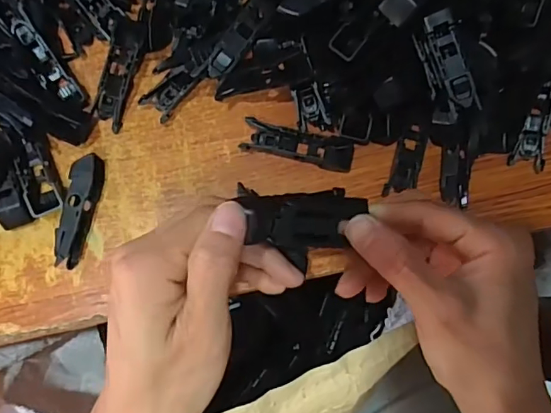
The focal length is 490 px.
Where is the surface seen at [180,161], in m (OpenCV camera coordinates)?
(-0.060, -0.028, 0.309)

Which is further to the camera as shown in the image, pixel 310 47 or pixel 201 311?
pixel 310 47

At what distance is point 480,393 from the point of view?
0.206m

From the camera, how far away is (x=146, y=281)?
0.628 ft

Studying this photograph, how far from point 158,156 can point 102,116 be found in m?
0.043

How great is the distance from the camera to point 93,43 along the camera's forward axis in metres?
0.319

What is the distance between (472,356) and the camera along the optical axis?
0.660 ft

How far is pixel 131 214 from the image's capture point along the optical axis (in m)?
0.303

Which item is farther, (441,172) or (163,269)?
(441,172)

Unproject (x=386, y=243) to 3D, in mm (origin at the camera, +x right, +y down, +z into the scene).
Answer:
(49, 16, 216)

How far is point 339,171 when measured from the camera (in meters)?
0.310

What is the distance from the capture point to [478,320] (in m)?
0.203

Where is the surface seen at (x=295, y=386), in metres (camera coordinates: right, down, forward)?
(0.011, 0.102, 0.278)

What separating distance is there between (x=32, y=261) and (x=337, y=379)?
7.58 inches

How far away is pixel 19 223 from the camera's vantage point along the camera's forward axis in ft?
0.958

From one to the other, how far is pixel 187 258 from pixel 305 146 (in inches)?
5.45

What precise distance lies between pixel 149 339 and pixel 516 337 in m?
0.148

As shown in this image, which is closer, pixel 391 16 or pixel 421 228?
pixel 421 228

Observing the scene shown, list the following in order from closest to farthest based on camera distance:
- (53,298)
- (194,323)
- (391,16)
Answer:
(194,323) → (391,16) → (53,298)

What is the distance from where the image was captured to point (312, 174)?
31.2 cm

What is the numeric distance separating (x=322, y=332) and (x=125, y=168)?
184mm

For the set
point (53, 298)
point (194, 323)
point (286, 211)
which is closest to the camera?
point (194, 323)

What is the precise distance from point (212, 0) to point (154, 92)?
69 millimetres
